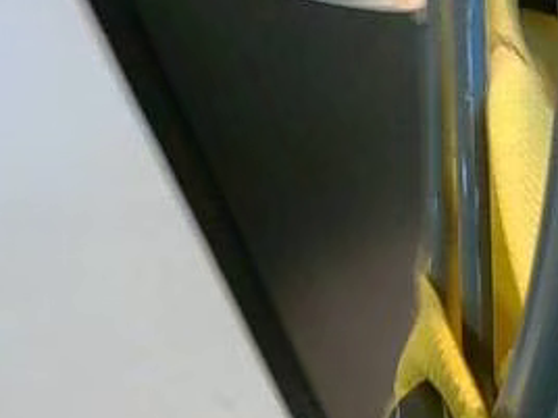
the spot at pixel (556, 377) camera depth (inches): 2.6
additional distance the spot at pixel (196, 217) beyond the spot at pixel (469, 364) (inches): 36.2
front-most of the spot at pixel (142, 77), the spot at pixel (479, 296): spot at pixel (479, 296)
